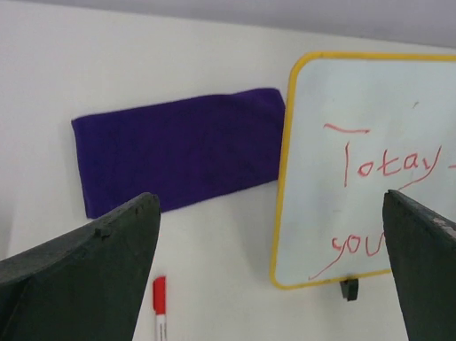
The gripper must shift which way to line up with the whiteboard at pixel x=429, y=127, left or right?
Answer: right
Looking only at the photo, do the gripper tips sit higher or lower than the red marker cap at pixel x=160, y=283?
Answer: higher
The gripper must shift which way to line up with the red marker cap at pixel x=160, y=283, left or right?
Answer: left
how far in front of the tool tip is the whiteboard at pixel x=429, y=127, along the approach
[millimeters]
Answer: approx. 191 millimeters
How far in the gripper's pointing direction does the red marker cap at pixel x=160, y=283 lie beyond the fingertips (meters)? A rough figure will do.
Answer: approx. 0.08 meters
